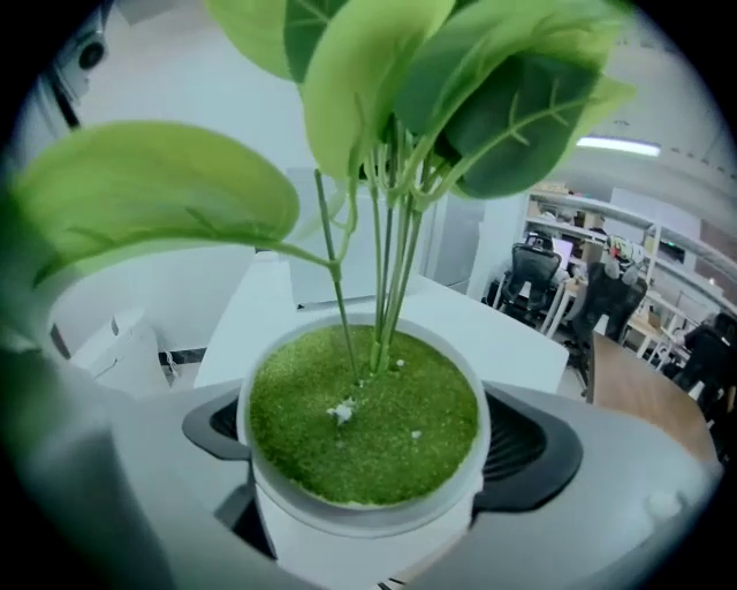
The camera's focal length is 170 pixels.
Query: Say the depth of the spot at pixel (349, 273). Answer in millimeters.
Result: 324 millimeters
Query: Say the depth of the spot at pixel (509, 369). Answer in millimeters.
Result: 191 millimeters
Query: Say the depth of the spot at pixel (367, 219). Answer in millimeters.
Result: 295 millimeters
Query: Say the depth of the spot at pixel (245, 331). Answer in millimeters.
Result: 228 millimeters
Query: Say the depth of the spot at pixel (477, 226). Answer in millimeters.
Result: 820 millimeters
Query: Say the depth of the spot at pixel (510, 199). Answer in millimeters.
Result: 1587 millimeters
